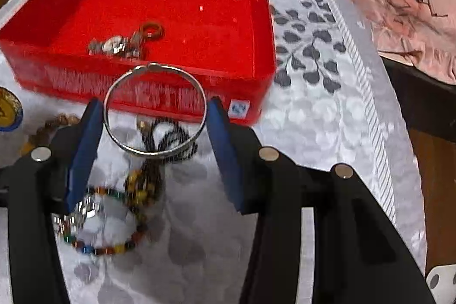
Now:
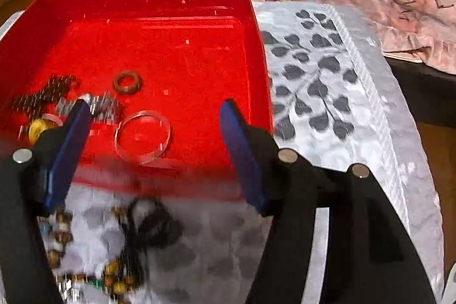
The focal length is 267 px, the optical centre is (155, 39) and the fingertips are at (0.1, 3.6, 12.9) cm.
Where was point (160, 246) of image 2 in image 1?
[176, 161]
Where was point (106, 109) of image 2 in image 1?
[133, 47]
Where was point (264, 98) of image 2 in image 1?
[268, 54]
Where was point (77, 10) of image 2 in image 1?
out of view
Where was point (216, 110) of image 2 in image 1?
[225, 60]
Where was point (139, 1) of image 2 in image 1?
out of view
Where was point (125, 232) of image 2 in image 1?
[146, 148]
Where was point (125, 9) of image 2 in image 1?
out of view
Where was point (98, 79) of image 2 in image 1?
[126, 26]
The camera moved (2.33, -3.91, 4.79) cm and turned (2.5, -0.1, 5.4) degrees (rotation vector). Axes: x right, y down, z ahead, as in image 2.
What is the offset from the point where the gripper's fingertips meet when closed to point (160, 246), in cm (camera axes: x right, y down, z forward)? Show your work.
In image 1: (176, 161)
Lens distortion: too large to triangulate
Estimated depth ≈ 14.3 cm
Right of the camera ≈ 0.4 cm
Down from the camera ≈ 14.2 cm
Offset = (right, down, depth) - fingertips = (0.4, 14.2, 14.3) - (0.1, 3.6, 12.9) = (0.3, 10.6, 1.4) cm
Is that point where the fingertips would close? no
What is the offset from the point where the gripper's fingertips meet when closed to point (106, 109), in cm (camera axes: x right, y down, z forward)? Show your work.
In image 1: (133, 47)
Lens distortion: small
Corrected for the turn = (133, 47) rotated by (-2.5, 0.1, -5.4) degrees = (135, 61)
Disparity in y = 61 - 109 = -48 px
Pixels from centre = 61 - 39 = 22 px
Depth = (focal length × move down - pixels from centre × move ahead) / disparity = (267 × (-3.91) - 22 × 4.79) / (-48) = (-1043.97 - 105.38) / (-48) = -1149.35 / (-48) = 23.9 cm
Right of the camera ≈ -4.6 cm
Down from the camera ≈ 6.4 cm
Offset = (right, down, depth) - fingertips = (-4.6, 6.4, 23.9) - (0.1, 3.6, 12.9) = (-4.7, 2.8, 11.0) cm
Is that point where the fingertips would close? no
